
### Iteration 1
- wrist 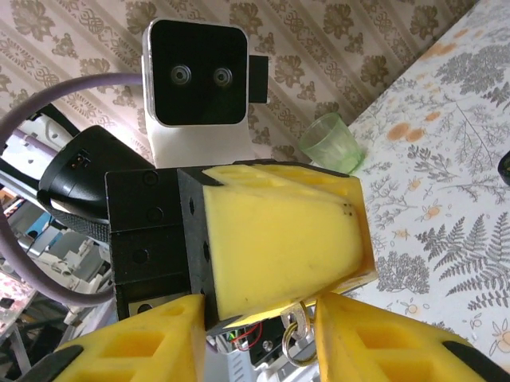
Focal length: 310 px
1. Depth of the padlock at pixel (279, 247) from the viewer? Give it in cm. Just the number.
7.2
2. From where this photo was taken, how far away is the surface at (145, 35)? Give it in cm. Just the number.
12.1

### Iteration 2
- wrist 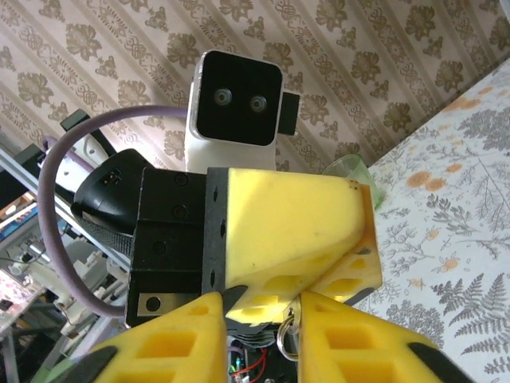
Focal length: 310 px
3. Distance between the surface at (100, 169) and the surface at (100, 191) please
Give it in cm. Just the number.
1.4
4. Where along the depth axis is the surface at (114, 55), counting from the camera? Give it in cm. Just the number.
62.6
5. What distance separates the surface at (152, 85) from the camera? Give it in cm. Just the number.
65.0
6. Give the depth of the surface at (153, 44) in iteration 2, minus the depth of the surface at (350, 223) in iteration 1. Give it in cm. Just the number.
55.9
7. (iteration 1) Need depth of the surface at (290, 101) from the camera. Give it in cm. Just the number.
69.1

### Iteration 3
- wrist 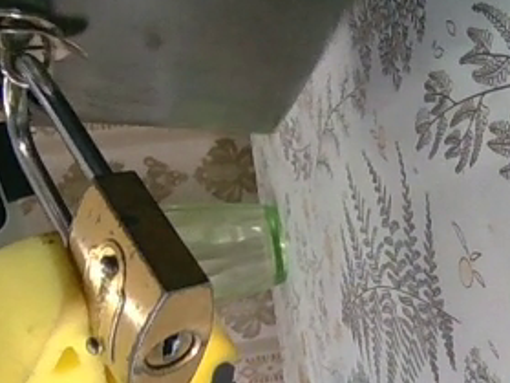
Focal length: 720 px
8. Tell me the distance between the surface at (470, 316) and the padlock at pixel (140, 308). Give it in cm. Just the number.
10.0
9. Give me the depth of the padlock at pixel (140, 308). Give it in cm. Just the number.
10.4
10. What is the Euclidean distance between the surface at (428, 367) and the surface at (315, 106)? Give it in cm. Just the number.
16.2

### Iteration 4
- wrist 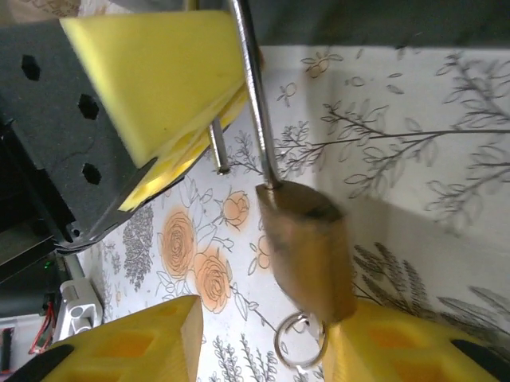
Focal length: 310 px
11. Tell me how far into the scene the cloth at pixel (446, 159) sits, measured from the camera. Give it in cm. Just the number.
8.1
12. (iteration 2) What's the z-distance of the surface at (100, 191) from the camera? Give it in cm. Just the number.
19.5
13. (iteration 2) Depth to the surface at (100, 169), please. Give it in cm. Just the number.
19.7
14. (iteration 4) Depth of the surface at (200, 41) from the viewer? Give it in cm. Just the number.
7.1
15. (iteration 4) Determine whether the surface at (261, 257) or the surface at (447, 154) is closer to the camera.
surface at (447, 154)
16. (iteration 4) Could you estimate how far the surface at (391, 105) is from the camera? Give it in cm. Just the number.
9.4
